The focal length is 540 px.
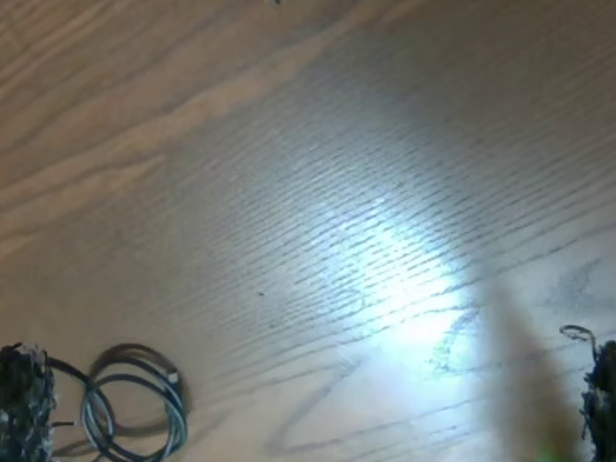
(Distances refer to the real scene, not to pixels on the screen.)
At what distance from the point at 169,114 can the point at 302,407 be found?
0.224m

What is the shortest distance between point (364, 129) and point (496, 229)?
0.098 m

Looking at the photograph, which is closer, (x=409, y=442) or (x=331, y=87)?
(x=331, y=87)

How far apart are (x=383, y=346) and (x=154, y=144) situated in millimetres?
193

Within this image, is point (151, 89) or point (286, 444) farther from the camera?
point (286, 444)

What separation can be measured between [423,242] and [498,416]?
0.147m

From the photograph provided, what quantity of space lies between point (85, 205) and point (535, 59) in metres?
0.269

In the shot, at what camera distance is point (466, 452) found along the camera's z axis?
39.8cm

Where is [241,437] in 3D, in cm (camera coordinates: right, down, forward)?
(-5.0, 15.4, 41.0)

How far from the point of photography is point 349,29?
0.272 meters

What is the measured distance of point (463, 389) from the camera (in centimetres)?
37.1

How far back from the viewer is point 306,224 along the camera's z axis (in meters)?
0.325

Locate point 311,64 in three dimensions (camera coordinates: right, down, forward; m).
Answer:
(0.002, -0.088, 0.282)

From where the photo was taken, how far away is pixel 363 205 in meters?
0.316

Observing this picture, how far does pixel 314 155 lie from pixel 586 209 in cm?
15.7

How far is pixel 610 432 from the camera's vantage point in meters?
0.089

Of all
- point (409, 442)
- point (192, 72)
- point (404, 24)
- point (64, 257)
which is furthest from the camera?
point (409, 442)

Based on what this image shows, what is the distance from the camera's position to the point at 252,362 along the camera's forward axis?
37.7 centimetres

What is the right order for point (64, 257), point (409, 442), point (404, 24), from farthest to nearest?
point (409, 442) → point (64, 257) → point (404, 24)

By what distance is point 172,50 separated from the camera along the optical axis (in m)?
0.285

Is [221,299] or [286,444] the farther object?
[286,444]

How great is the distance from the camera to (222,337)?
36.9 cm

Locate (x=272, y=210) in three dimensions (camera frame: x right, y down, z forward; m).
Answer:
(-0.021, -0.012, 0.323)
